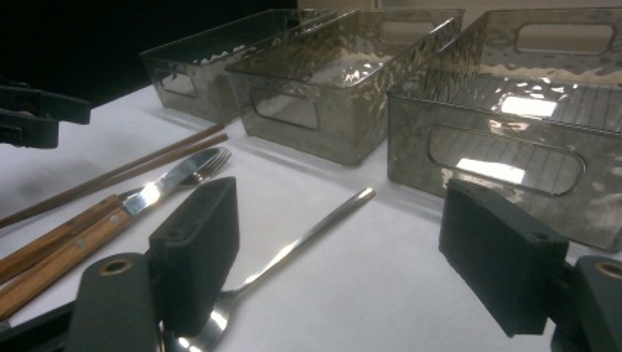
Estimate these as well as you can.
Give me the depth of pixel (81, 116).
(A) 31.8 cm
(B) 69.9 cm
A
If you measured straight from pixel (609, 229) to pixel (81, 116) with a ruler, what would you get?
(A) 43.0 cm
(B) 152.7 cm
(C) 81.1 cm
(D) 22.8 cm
A
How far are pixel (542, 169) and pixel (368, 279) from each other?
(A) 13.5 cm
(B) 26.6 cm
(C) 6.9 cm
A
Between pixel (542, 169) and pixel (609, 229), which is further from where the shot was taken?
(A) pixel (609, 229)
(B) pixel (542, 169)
B
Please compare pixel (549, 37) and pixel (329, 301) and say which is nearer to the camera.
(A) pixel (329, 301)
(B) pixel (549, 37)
A
